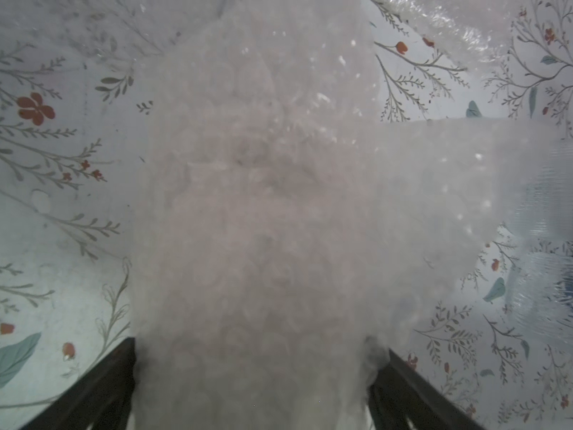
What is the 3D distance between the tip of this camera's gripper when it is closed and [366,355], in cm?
4.1

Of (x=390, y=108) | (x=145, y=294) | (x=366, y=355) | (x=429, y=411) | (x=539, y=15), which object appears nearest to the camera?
(x=429, y=411)

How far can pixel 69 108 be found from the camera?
106 mm

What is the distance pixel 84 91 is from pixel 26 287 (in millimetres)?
95

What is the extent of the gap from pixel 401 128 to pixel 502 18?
5.51 inches

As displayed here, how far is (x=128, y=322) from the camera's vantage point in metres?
0.122

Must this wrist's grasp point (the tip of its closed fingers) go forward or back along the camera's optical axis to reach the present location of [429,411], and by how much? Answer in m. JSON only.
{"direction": "back", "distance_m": 0.030}

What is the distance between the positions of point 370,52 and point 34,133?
0.204 meters

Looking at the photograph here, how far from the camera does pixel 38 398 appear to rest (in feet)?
0.353

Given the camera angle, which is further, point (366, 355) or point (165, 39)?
point (165, 39)

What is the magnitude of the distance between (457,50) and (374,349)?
0.227m

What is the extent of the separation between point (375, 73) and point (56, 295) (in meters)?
0.230

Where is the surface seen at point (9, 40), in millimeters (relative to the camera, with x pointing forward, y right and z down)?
(95, -127, -75)

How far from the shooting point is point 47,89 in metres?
0.102

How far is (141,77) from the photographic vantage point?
117 millimetres

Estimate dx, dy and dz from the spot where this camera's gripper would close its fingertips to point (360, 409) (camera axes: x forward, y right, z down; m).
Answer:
(0.008, 0.041, 0.025)

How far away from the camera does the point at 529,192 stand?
0.815 feet

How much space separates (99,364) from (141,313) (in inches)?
2.09

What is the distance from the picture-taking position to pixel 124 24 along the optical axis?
0.113 metres

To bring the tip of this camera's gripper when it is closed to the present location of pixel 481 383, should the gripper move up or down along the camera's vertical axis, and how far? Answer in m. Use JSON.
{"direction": "down", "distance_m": 0.095}

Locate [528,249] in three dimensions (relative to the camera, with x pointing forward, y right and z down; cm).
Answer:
(26.0, 22.9, 3.0)

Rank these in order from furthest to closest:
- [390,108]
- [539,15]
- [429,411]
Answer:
1. [539,15]
2. [390,108]
3. [429,411]

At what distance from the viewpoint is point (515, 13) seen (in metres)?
0.229

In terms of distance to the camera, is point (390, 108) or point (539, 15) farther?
point (539, 15)

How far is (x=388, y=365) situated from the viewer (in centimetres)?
8.2

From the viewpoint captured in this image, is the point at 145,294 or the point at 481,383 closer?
the point at 145,294

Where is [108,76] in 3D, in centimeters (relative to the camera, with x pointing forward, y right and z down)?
(11.2, -9.1, -6.6)
